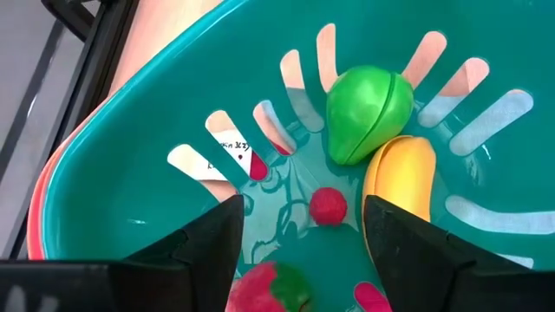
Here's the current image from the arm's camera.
how far is it the yellow banana at pixel <401, 187> to the small red berry at pixel <327, 206>
Write numbers in words.
Five centimetres
Not the pixel distance, the real one: how far is the spot at <410, 231> from the green fruit at pixel <368, 103>? Write numbers in words.
Ten centimetres
Camera-wise, the yellow banana at pixel <401, 187> or the small red berry at pixel <327, 206>, which is closer?
The yellow banana
The green fruit at pixel <368, 103>: less than 30 centimetres from camera?
Yes
The spot at <453, 136> or the spot at <410, 231>: which one is nearer the camera?
The spot at <410, 231>
Can you tell how far the spot at <355, 165> is from the camera? Write numbers in words.
Nineteen centimetres
In the actual world, the spot at <355, 165> is how far from the spot at <453, 136>? Write numbers in words.
Six centimetres
